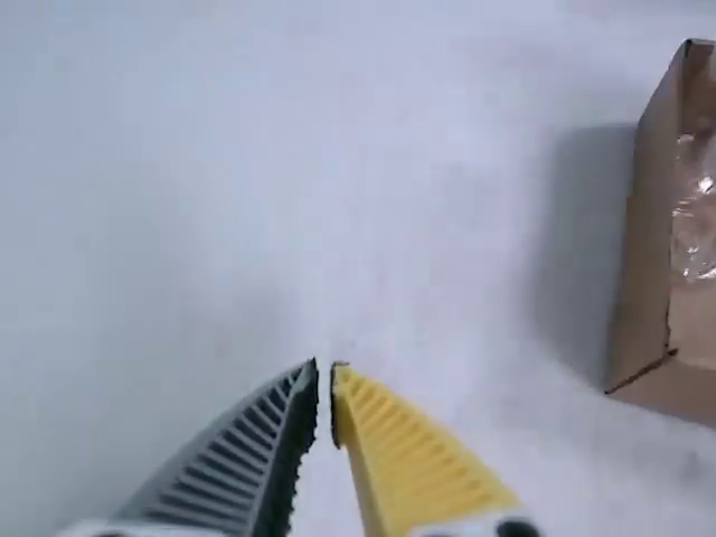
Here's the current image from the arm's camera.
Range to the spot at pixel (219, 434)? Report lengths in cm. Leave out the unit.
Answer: 9.5
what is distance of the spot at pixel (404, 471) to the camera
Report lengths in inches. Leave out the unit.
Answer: 3.6
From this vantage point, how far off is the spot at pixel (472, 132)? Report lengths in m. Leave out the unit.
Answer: 0.250
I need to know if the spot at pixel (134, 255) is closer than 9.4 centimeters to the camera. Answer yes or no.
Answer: No.
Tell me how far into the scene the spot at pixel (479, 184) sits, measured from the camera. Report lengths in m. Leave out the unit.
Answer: 0.236
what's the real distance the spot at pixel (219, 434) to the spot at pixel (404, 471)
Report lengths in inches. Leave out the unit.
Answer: 1.4
